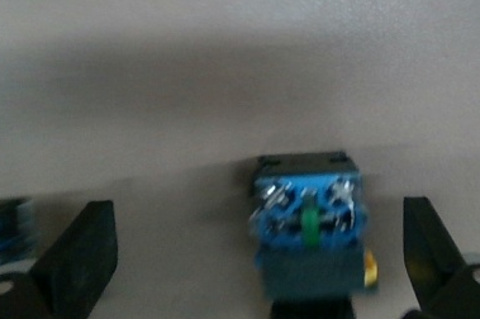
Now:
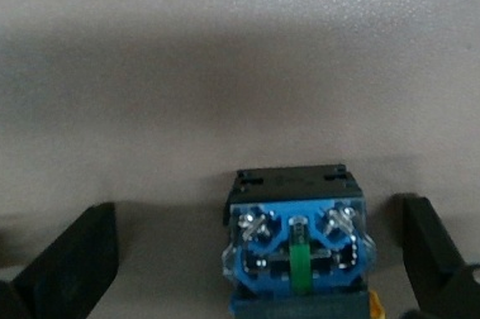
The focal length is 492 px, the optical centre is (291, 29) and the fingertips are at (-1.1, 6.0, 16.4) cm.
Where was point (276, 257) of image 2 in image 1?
[291, 221]
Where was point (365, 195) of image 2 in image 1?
[361, 173]
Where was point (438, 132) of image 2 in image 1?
[422, 125]
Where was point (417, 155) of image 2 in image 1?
[405, 143]
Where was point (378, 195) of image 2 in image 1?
[372, 173]
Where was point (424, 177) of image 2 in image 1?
[410, 161]
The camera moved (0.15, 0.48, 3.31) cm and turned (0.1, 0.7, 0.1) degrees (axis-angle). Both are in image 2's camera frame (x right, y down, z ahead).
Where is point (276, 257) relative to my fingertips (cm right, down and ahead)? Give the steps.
Same point in image 1: (291, 221)
Lens distortion: small
Without the rotation = (291, 221) rotated by (-0.1, -0.7, -0.1) degrees = (285, 222)
Disparity in y = 222 - 257 = -35 px
Pixels from centre = 222 - 29 = 193 px
Depth = (focal length * move down - pixels from centre * move ahead) / disparity = (492 * 0.48 - 193 * 3.31) / (-35) = (236.16 - 638.83) / (-35) = -402.67 / (-35) = 11.5 cm
Right of the camera = (x - centre x) * depth / focal length = (276 - 291) * 11.5 / 492 = -0.4 cm
Down from the camera = (y - centre y) * depth / focal length = (257 - 29) * 11.5 / 492 = 5.3 cm
Offset = (right, down, depth) - fingertips = (-0.4, 5.3, 11.5) - (-1.1, 6.0, 16.4) = (0.7, -0.7, -4.9) cm
Would the fingertips close on that exact spot? maybe
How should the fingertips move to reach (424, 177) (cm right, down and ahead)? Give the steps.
Same point in image 1: (410, 161)
Lens distortion: small
Without the rotation = (410, 161) rotated by (-0.1, -0.7, -0.1) degrees = (404, 161)
Disparity in x = 404 - 424 = -20 px
Pixels from centre = 404 - 291 = 113 px
Depth = (focal length * move right - pixels from centre * move ahead) / disparity = (492 * 0.15 - 113 * 3.31) / (-20) = (73.8 - 374.03) / (-20) = -300.23 / (-20) = 15.0 cm
Right of the camera = (x - centre x) * depth / focal length = (424 - 291) * 15.0 / 492 = 4.1 cm
Down from the camera = (y - centre y) * depth / focal length = (177 - 29) * 15.0 / 492 = 4.5 cm
Offset = (right, down, depth) - fingertips = (4.1, 4.5, 15.0) - (-1.1, 6.0, 16.4) = (5.2, -1.5, -1.4) cm
Would the fingertips close on that exact spot? no
